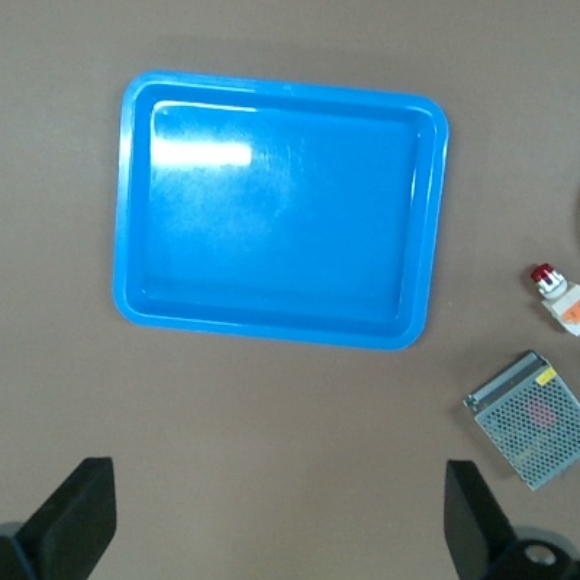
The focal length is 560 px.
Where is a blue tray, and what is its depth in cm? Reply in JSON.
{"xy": [279, 203], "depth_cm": 60.8}
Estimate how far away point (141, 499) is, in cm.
65.5
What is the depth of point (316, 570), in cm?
66.5
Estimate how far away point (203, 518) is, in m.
0.657
